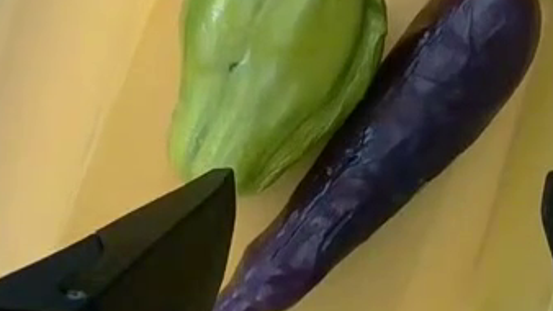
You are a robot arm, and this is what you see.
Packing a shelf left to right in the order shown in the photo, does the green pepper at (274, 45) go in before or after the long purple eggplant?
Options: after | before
before
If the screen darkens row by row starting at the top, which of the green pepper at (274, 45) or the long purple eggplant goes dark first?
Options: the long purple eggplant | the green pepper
the green pepper
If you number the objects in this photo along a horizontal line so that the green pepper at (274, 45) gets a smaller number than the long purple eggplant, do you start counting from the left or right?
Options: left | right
left
